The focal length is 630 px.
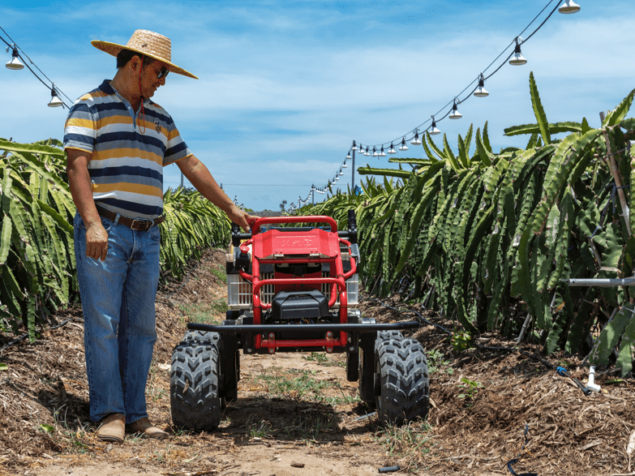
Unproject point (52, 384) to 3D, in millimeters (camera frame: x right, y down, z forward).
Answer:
(-1716, 950, 4122)

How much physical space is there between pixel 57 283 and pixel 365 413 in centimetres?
272

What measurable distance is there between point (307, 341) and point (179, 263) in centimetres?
815

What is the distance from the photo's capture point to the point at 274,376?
5.37 metres

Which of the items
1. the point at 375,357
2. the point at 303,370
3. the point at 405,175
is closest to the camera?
the point at 375,357

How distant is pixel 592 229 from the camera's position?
393 centimetres

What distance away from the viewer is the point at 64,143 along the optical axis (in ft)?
11.2

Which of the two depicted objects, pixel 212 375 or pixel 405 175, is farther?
pixel 405 175

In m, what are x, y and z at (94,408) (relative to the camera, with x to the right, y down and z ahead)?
(-1.29, 0.98, 3.67)

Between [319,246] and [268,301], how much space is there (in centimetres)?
51

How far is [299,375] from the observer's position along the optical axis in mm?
5471

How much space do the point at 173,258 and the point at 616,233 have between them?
761 centimetres

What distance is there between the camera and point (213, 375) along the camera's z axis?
142 inches

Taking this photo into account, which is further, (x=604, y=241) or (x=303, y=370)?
(x=303, y=370)

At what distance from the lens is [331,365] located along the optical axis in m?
6.02

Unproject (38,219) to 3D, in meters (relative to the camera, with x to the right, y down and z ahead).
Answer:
(-2.04, -0.14, 4.66)

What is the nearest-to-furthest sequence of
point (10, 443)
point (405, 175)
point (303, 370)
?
point (10, 443)
point (303, 370)
point (405, 175)

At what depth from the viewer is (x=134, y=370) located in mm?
3819

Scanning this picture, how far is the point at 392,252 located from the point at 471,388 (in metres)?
3.45

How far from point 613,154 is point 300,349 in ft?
7.19

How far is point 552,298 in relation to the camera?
436 centimetres

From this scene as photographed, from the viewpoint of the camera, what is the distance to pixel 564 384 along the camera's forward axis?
353 cm
